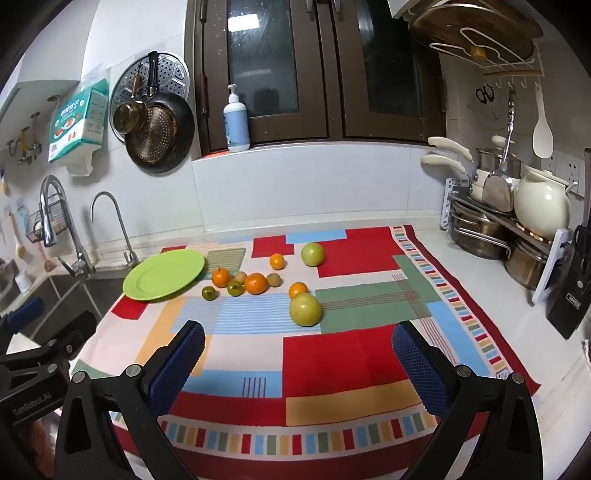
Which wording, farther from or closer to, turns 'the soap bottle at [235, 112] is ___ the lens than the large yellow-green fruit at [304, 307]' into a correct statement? farther from
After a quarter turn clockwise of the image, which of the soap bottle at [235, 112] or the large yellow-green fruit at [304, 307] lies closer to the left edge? the large yellow-green fruit
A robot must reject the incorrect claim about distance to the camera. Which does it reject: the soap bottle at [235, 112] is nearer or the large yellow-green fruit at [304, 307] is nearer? the soap bottle is nearer
